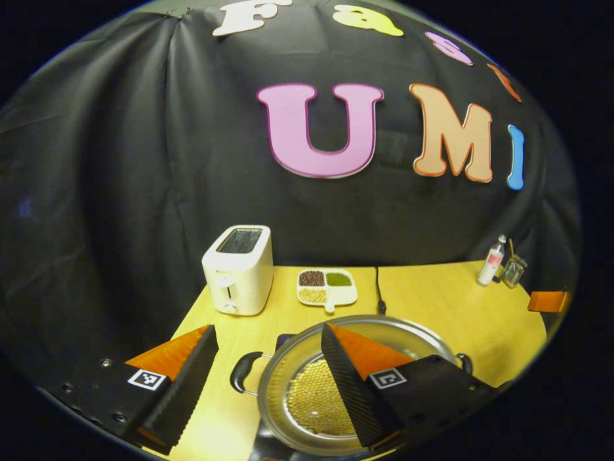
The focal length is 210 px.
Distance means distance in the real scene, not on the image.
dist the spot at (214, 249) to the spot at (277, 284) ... 21.7 centimeters
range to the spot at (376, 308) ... 47.5 centimeters
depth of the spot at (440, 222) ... 54.7 centimeters
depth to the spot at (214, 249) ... 42.9 centimeters
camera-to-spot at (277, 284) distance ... 55.8 centimeters
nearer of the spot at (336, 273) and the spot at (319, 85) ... the spot at (319, 85)
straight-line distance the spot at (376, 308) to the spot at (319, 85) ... 63.1 centimeters
